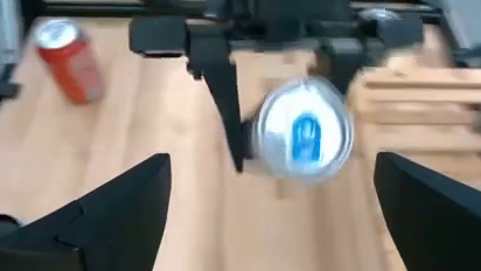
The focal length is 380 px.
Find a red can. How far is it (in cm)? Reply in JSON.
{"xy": [62, 41], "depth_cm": 47.6}
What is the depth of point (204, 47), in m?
0.221
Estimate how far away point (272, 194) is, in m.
0.502
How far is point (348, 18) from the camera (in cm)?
23.6
